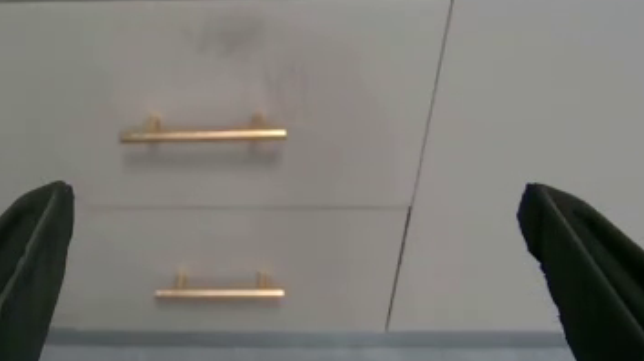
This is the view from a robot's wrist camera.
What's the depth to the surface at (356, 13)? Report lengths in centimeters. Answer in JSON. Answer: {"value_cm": 48}
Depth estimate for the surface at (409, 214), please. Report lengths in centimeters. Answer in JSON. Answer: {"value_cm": 62}
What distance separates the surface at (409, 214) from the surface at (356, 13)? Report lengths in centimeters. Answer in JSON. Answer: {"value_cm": 23}
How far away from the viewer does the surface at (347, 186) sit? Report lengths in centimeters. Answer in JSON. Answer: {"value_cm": 59}
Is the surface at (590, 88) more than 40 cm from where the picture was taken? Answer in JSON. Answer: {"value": true}
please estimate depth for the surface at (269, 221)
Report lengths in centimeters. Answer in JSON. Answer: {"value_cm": 62}
